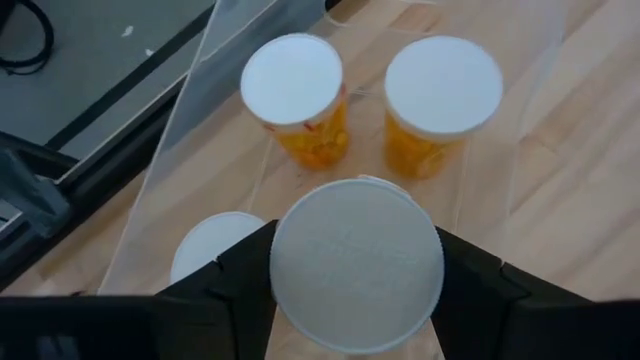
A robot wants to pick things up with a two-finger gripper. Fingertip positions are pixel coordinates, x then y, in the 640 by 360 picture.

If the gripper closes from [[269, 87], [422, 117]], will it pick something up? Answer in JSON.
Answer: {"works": false, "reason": "blocked"}

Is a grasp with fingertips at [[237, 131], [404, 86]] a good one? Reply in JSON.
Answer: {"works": false, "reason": "blocked"}

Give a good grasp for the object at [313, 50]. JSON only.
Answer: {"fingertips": [[242, 134], [366, 84]]}

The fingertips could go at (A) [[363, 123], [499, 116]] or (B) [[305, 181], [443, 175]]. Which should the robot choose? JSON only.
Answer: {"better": "A", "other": "finger_hits_object"}

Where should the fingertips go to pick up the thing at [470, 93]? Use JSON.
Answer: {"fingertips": [[363, 96], [501, 141]]}

